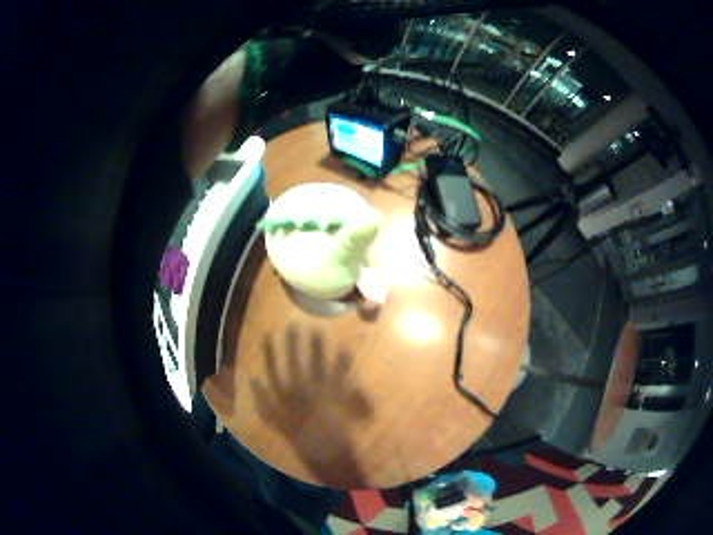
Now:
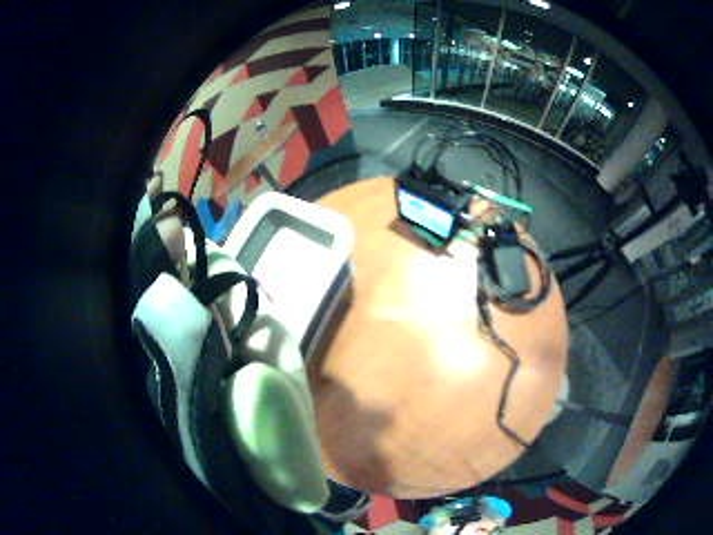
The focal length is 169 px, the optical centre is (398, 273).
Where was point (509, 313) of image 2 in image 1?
[456, 249]
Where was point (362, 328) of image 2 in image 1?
[282, 275]
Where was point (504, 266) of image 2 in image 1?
[449, 195]
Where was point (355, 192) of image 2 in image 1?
[291, 139]
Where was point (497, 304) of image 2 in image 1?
[442, 238]
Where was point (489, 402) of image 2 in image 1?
[442, 358]
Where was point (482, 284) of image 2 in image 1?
[423, 214]
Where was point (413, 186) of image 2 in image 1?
[344, 108]
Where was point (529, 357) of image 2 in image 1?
[484, 303]
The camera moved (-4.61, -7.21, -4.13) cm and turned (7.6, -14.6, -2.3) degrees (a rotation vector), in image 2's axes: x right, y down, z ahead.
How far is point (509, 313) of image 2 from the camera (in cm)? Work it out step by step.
Match in image 1: (456, 249)
Lens distortion: too large to triangulate
Estimated depth ≈ 27.3 cm
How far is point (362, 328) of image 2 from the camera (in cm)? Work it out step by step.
Match in image 1: (282, 275)
Lens distortion: too large to triangulate
Estimated depth ≈ 29.3 cm
